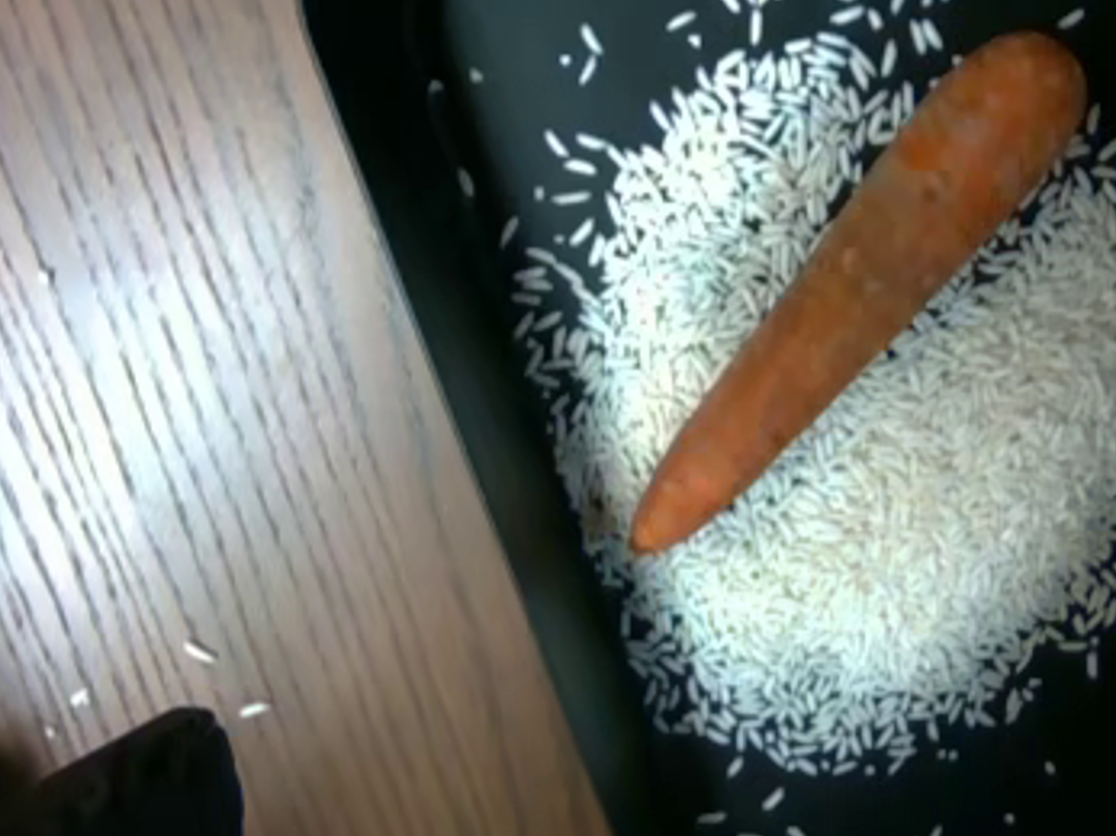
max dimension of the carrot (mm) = 128
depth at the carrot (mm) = 194
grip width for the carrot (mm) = 22
